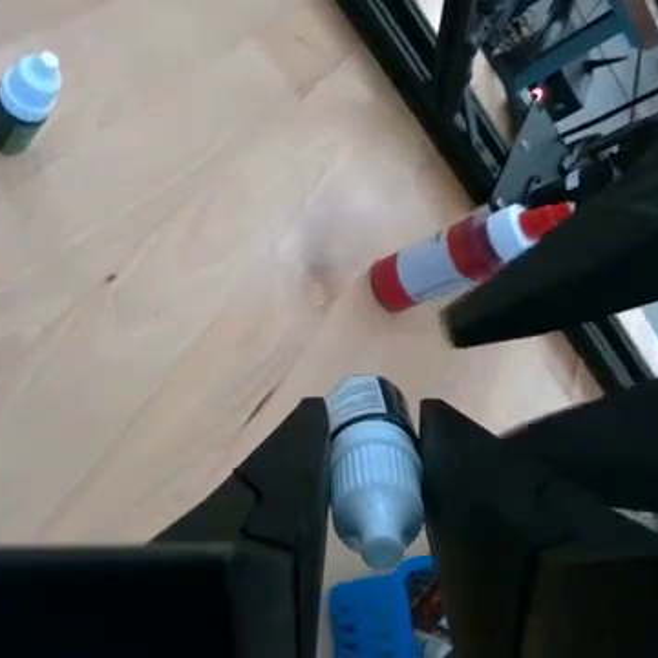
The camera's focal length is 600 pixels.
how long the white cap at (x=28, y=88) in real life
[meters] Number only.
0.025
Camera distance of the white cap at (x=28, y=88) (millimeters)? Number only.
203
